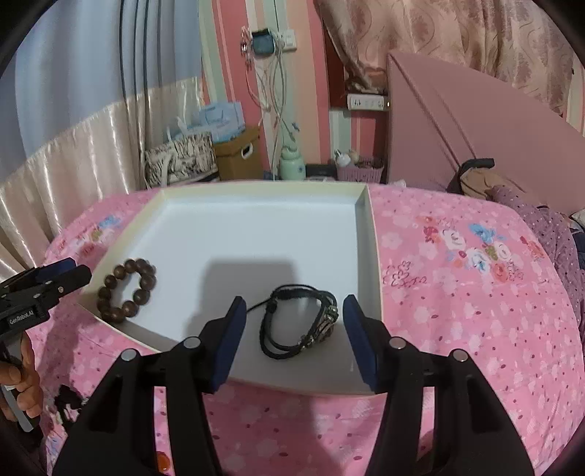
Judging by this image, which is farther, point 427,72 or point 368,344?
point 427,72

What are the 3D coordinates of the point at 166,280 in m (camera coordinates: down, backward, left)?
(0.046, -0.229, 0.148)

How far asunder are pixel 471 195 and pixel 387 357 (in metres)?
0.836

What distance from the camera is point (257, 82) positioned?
2.496 ft

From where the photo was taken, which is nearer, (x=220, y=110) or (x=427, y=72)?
(x=427, y=72)

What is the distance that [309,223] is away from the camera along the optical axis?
0.908ft

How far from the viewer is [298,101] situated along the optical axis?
791 mm

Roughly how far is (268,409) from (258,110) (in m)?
0.998

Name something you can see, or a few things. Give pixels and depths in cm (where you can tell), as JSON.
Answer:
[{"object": "pink board", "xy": [457, 121], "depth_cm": 57.9}, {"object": "green bottle", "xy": [292, 166], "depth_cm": 90.8}, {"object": "small basket", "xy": [361, 172], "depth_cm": 83.2}, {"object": "cardboard box", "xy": [238, 154], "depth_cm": 77.8}, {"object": "black cord bracelet", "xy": [300, 326]}]

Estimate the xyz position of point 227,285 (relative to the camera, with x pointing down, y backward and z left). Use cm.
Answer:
(4.6, -22.0, 6.8)

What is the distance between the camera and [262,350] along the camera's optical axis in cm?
16.4

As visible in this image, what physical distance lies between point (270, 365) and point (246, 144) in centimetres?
83.0

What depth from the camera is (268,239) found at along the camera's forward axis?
262mm

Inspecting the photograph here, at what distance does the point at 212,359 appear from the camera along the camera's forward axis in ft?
0.226

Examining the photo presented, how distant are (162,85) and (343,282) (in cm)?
89.6

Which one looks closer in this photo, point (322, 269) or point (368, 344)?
point (368, 344)

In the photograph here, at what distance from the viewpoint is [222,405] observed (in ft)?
0.438

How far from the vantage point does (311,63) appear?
2.194 ft
